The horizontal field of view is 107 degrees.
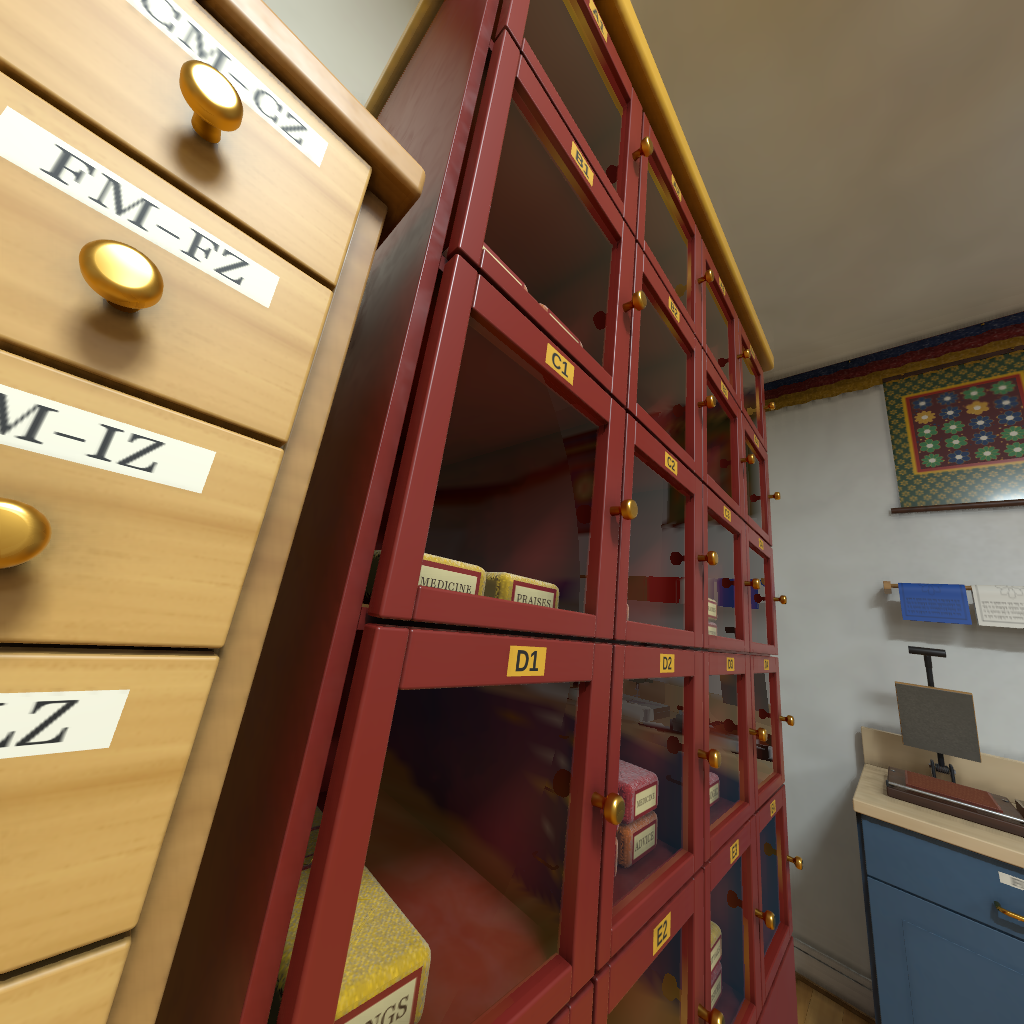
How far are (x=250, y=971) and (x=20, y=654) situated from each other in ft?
0.531

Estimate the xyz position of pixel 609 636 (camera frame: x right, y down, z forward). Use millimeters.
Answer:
(91, 117, 354)

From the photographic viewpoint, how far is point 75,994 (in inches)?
5.12

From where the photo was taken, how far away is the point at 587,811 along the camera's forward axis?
306 mm

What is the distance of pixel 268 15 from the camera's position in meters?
0.198

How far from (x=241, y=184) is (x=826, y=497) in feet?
7.216

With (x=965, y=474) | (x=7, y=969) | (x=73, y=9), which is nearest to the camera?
(x=7, y=969)

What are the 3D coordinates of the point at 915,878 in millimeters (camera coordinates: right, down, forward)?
(980, 890, 917)

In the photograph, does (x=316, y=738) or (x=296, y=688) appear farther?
(x=296, y=688)

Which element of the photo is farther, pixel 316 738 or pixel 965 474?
pixel 965 474

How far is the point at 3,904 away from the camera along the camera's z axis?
12.2cm

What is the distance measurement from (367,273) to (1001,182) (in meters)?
1.888

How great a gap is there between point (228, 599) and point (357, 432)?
0.131 meters

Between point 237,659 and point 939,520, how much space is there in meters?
2.197

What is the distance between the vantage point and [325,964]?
165 mm

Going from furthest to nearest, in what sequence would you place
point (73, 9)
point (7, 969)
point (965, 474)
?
point (965, 474), point (73, 9), point (7, 969)

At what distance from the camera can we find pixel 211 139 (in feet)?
0.593

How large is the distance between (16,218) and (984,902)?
1729 millimetres

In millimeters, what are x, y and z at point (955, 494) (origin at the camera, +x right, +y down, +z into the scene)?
(1696, -67, 1444)

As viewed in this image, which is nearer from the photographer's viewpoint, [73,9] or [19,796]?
[19,796]

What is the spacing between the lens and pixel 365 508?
0.707ft

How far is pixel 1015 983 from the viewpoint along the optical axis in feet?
2.600

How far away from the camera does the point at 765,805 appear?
0.670 meters
